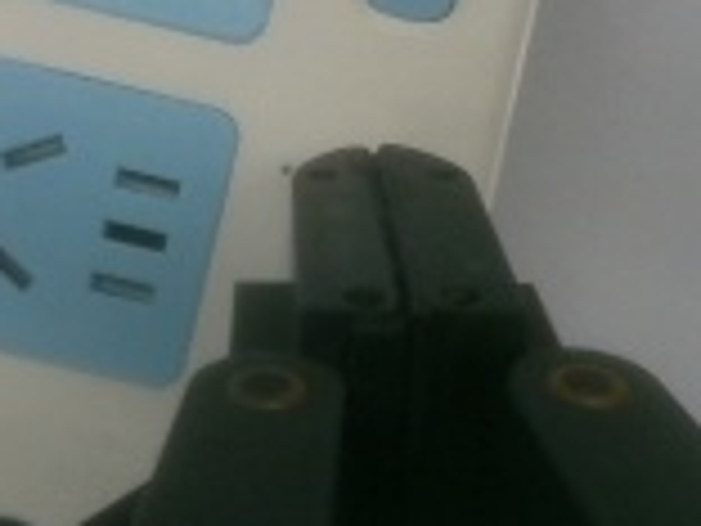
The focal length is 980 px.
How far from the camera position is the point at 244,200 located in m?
0.12

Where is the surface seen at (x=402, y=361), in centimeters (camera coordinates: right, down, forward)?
(0.4, 0.8, 7.9)

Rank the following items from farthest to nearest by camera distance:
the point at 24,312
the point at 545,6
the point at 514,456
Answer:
the point at 545,6, the point at 24,312, the point at 514,456

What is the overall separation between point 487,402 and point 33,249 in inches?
2.40

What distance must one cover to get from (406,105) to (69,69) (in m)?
0.04

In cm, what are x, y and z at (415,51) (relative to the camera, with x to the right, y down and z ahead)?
(0.8, -2.6, 11.7)

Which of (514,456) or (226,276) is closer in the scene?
(514,456)

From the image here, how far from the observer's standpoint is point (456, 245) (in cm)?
8.5

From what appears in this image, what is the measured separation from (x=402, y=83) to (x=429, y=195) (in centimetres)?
3.1

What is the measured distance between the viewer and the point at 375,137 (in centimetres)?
11.7

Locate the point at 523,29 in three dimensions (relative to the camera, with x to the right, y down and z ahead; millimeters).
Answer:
(21, -29, 118)

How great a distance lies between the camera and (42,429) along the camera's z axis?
117mm

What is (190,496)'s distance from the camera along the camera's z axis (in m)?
0.06

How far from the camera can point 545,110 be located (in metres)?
0.15

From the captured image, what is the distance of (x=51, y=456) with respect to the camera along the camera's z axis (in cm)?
11.7

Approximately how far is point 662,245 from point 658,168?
1.2 centimetres

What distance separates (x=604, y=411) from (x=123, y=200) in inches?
2.57

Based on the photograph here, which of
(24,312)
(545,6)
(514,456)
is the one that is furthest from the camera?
(545,6)

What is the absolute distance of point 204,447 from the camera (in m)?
0.07

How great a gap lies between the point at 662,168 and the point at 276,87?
66 mm

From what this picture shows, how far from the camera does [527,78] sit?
0.15 metres

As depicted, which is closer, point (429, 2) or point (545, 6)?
point (429, 2)
